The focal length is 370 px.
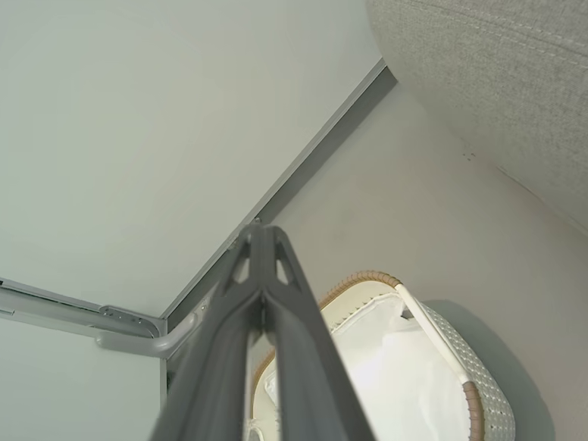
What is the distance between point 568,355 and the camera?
413 mm

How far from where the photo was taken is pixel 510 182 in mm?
524

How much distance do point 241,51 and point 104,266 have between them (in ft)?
1.902

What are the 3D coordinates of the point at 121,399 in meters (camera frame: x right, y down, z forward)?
(-0.363, 0.381, 0.759)

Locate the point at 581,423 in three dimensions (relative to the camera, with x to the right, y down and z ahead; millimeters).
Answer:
(276, 195, 385)

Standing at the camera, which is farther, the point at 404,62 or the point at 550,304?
the point at 550,304

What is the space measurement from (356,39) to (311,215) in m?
0.355

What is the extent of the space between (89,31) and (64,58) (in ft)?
0.205

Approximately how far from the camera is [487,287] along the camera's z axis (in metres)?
0.498

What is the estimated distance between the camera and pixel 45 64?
1.780 feet

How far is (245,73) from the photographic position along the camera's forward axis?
65.4cm

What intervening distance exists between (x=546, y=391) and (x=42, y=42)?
2.640ft

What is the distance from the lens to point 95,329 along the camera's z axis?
2.704ft

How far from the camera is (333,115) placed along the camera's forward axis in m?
0.758

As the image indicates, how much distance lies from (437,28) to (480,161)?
13.18 inches

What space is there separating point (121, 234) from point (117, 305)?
0.808 ft

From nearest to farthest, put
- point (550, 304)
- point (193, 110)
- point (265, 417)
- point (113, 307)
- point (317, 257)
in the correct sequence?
point (550, 304)
point (265, 417)
point (193, 110)
point (317, 257)
point (113, 307)

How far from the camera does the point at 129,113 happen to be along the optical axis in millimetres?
635

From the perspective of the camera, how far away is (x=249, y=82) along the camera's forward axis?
666 mm

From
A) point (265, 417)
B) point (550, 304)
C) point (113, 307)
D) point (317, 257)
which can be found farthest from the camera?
point (113, 307)

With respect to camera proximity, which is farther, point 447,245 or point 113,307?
point 113,307

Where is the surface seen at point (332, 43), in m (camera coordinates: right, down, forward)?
(0.069, -0.318, 0.664)

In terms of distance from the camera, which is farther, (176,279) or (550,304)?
(176,279)
